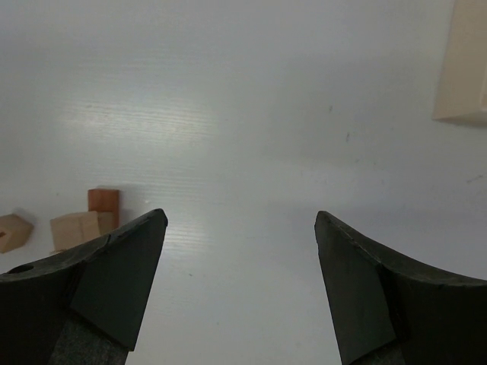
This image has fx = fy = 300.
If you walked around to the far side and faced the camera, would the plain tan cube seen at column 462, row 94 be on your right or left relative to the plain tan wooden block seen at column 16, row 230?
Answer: left
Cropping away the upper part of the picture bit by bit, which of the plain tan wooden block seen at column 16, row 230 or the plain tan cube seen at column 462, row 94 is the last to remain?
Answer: the plain tan wooden block
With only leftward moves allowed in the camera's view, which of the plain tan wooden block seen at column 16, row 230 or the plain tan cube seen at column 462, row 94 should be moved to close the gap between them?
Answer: the plain tan cube
